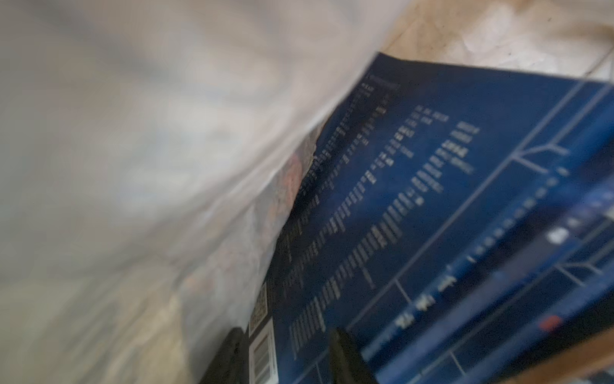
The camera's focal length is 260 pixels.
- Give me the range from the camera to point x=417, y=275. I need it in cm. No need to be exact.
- ~8 centimeters
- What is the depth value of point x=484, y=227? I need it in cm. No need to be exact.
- ~7 centimeters
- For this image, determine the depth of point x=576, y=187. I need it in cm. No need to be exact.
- ~7 centimeters
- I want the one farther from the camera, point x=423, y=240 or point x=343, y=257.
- Point x=343, y=257
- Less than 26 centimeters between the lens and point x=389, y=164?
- Yes
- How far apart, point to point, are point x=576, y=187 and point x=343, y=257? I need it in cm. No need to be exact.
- ~7 centimeters
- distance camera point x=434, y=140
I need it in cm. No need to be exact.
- ~10 centimeters
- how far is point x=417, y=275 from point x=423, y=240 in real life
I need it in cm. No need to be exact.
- ~1 centimeter
